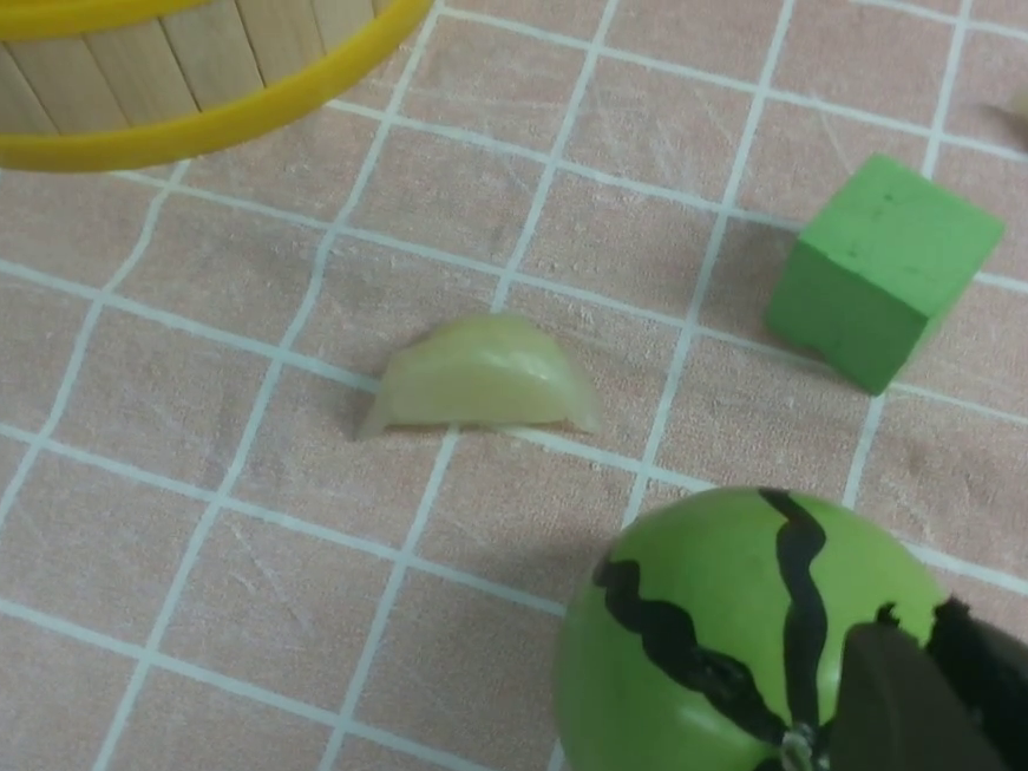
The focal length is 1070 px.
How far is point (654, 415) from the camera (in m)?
0.267
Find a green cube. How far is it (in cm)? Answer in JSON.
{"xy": [892, 249], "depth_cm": 24.2}
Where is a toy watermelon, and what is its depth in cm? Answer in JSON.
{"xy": [740, 576], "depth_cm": 18.0}
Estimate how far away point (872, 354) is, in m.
0.255
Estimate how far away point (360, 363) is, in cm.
27.4
